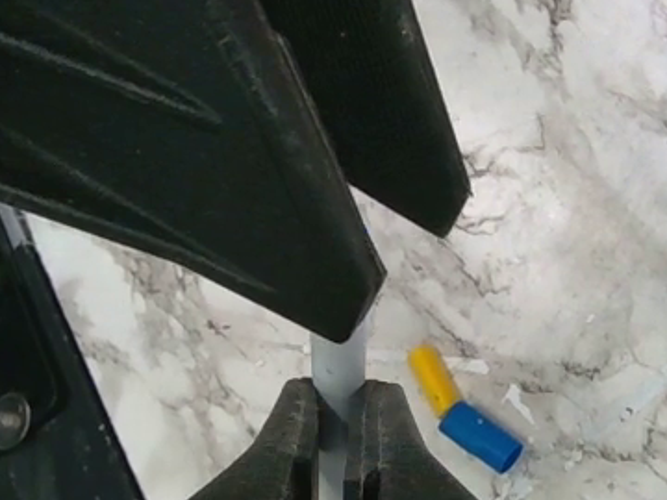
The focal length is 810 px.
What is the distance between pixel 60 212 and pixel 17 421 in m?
0.349

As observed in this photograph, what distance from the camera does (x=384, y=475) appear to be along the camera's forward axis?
3.73 inches

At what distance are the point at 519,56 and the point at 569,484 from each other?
0.190 metres

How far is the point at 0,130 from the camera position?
0.418ft

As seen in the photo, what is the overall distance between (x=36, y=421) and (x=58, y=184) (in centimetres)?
34.0

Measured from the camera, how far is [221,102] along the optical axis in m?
0.110

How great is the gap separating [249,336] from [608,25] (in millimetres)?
217

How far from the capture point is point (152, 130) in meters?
0.117

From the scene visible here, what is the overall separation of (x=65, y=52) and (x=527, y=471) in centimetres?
25.2

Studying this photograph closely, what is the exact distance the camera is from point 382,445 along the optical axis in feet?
0.345

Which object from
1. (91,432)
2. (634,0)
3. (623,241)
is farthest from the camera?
(91,432)

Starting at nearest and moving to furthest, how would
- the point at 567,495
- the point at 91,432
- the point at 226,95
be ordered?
the point at 226,95, the point at 567,495, the point at 91,432

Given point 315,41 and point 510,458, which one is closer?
point 315,41

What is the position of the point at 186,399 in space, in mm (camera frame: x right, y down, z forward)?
(-72, 73, 394)

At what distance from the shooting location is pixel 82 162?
0.125m

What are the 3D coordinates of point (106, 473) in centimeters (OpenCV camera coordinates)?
(-11.4, 11.2, 40.4)

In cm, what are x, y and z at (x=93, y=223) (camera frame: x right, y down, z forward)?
(-3.6, -0.4, 12.3)

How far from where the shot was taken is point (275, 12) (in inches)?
6.09

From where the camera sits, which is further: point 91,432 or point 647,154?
point 91,432

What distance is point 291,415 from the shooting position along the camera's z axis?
0.120m

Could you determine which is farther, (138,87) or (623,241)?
(623,241)

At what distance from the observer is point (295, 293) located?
120mm
